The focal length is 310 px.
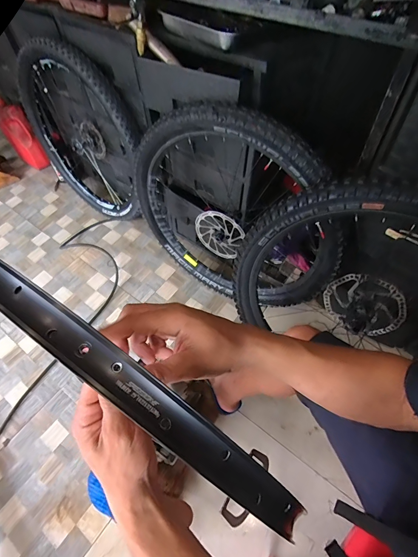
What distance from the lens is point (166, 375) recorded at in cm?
28.7

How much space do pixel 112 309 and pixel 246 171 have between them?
73.2 centimetres

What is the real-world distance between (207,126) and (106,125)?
651mm

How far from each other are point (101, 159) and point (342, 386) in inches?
50.40

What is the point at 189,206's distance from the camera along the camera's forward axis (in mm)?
1112

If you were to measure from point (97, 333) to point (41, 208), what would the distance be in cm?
151.9

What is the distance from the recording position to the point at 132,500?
29.7cm

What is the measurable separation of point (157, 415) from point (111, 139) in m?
1.231

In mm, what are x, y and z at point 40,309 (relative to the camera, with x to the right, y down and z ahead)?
(-142, 26, 263)

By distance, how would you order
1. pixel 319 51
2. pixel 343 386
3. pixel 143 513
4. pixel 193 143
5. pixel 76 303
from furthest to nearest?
1. pixel 76 303
2. pixel 193 143
3. pixel 319 51
4. pixel 343 386
5. pixel 143 513

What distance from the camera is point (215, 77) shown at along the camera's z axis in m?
0.706

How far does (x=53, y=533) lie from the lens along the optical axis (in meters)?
0.855

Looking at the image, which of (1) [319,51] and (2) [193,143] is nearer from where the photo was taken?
(1) [319,51]

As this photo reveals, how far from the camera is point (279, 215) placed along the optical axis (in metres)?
0.712

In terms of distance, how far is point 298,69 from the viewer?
869mm

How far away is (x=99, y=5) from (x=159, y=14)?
27.4cm

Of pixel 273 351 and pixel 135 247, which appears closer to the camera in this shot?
pixel 273 351

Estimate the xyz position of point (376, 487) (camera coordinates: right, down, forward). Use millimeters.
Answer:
(251, 312, 468)

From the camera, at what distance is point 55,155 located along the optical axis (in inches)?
56.21

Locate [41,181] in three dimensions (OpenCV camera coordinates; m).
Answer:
(-0.875, -0.508, 1.624)

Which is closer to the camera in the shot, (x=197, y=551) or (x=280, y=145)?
(x=197, y=551)

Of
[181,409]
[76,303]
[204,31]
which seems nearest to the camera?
[181,409]

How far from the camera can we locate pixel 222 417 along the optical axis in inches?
37.54
